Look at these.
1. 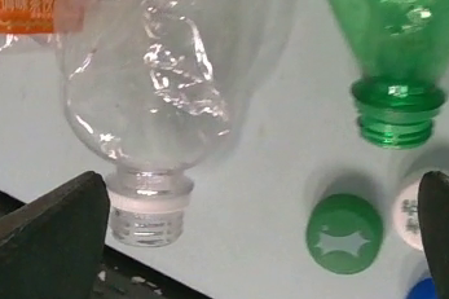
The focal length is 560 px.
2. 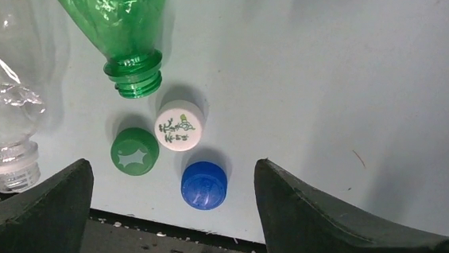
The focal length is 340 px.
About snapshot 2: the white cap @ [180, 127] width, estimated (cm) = 2.9
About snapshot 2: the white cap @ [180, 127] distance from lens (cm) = 20.5
